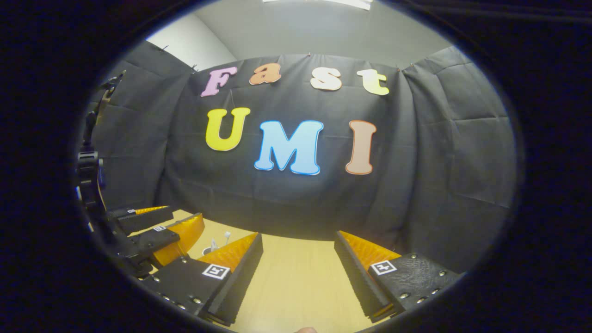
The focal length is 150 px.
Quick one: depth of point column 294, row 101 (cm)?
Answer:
Maybe 76.1 centimeters.
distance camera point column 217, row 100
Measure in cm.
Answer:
Point column 217, row 100 sits about 82.4 centimeters away.
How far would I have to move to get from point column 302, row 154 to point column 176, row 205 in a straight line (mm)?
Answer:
Straight line: 1026 millimeters.
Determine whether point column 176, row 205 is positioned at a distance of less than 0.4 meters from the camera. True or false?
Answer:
false
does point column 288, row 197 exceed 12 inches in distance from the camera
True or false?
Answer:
true
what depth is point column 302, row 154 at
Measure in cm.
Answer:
About 72.6 centimeters from the camera.
